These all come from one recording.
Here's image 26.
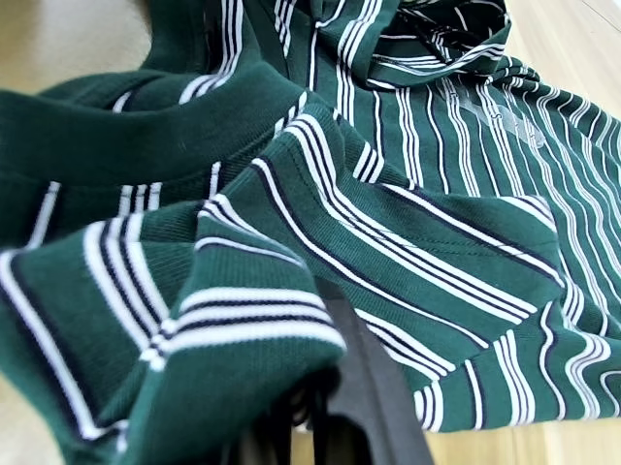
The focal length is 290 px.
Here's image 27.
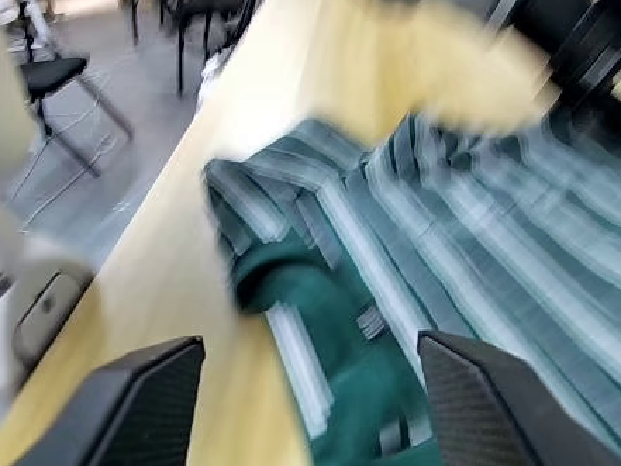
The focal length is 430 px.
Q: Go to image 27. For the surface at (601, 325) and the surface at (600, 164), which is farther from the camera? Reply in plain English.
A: Between the surface at (601, 325) and the surface at (600, 164), the one lying at greater depth is the surface at (600, 164).
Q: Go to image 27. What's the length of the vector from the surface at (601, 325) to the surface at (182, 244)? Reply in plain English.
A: The direct distance between the surface at (601, 325) and the surface at (182, 244) works out to 22.5 centimeters.
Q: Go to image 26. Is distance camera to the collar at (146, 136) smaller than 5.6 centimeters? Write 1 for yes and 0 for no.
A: 0
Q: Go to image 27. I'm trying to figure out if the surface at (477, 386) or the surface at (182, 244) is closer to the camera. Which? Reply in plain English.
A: Comparing how far the surface at (477, 386) and the surface at (182, 244) are from the camera, the nearer is the surface at (477, 386).
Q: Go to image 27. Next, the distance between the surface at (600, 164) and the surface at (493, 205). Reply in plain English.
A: Measured in 3D, the distance from the surface at (600, 164) to the surface at (493, 205) is 7.5 centimeters.
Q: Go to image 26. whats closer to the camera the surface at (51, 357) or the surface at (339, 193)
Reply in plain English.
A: Checking the surface at (51, 357) against the surface at (339, 193), the one with less depth is the surface at (51, 357).
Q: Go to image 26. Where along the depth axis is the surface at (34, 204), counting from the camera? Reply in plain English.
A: Seen from the camera, the surface at (34, 204) lies at a depth of 9.4 centimeters.
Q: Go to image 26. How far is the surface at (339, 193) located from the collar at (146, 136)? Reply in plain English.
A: The collar at (146, 136) lies at a distance from the surface at (339, 193) of about 7.3 centimeters.
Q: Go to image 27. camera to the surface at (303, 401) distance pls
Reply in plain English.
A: The depth of the surface at (303, 401) is 17.7 centimeters.
